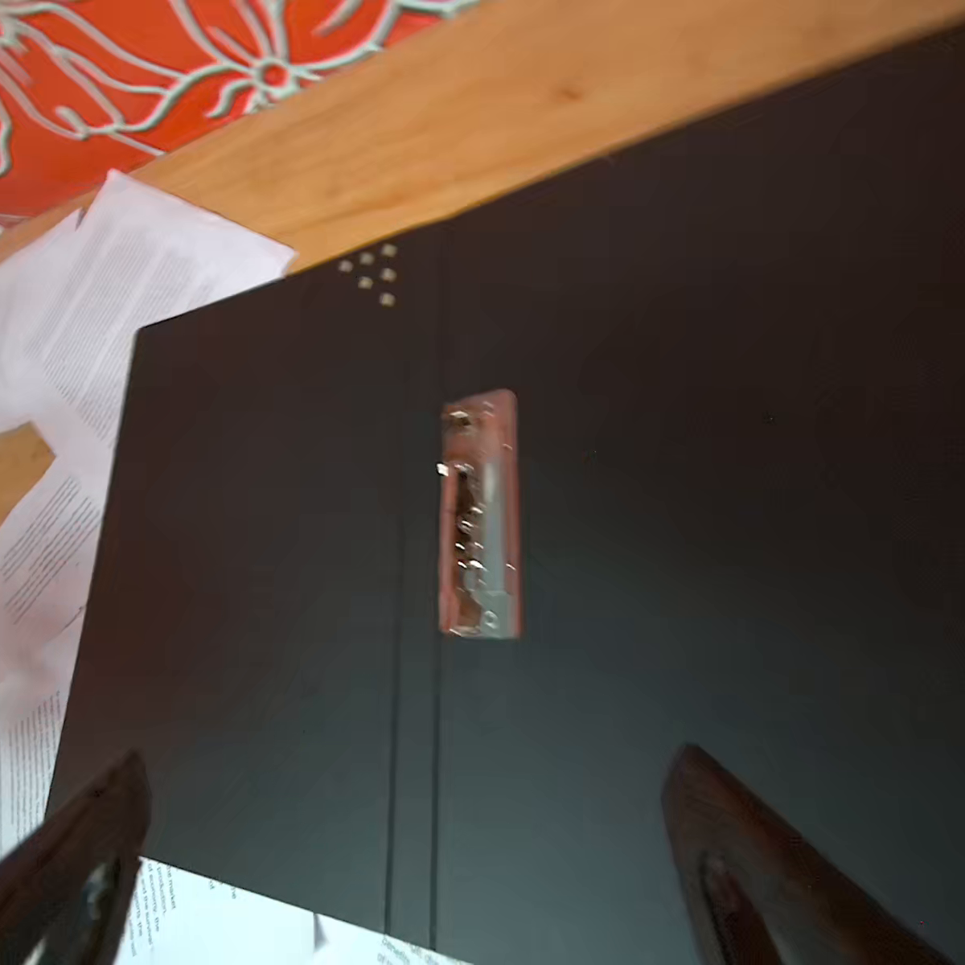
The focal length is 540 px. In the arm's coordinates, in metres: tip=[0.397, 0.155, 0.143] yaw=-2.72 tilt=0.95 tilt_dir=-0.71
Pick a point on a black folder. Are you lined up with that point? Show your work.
Black folder: pixel (833, 330)
Spot straight below the gripper: (580, 728)
Gap right in the image: about 0.101 m
Gap up in the image: about 0.121 m
Image right, in the arm's axes = (cos(yaw), sin(yaw)) = (cos(-2.72), sin(-2.72)) = (-0.912, -0.409)
Image up, in the arm's axes = (-sin(yaw), cos(yaw)) = (0.409, -0.912)
Move = gap right * image right + gap up * image up = 0.101 * (-0.912, -0.409) + 0.121 * (0.409, -0.912) = (-0.043, -0.152) m
Target = tip + move = (0.397, 0.155) + (-0.043, -0.152) = (0.354, 0.003) m
Distance to move = sqrt((-0.043)^2 + (-0.152)^2) = 0.158 m
Lined up (within 0.02 m)? 0.158 >= 0.02, so no
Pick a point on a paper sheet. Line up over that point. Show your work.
Paper sheet: pixel (34, 564)
Spot straight below the gripper: (580, 728)
Gap right in the image: about -0.385 m
Gap up in the image: about 0.094 m
Image right, in the arm's axes = (cos(yaw), sin(yaw)) = (cos(-2.72), sin(-2.72)) = (-0.912, -0.409)
Image up, in the arm's axes = (-sin(yaw), cos(yaw)) = (0.409, -0.912)
Move = gap right * image right + gap up * image up = -0.385 * (-0.912, -0.409) + 0.094 * (0.409, -0.912) = (0.390, 0.072) m
Target = tip + move = (0.397, 0.155) + (0.390, 0.072) = (0.787, 0.227) m
Distance to move = sqrt(0.390^2 + 0.072^2) = 0.397 m
Lined up to begin with (within 0.02 m)? 0.397 >= 0.02, so no
